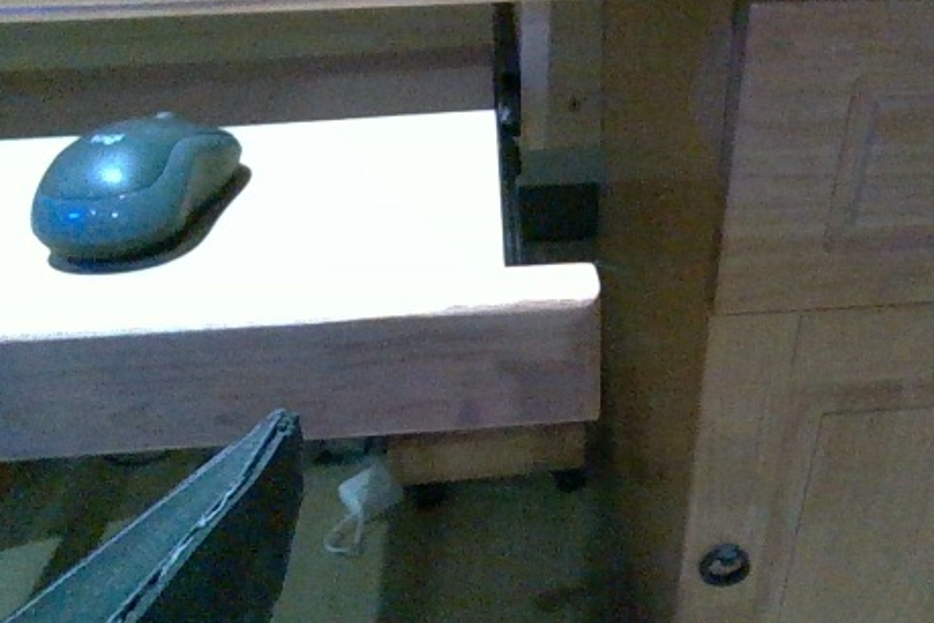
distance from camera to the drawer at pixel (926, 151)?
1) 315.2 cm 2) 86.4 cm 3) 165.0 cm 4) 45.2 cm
4
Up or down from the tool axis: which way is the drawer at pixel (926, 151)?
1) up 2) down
2
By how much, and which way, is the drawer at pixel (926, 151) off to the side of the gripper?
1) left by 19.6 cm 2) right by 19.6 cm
2
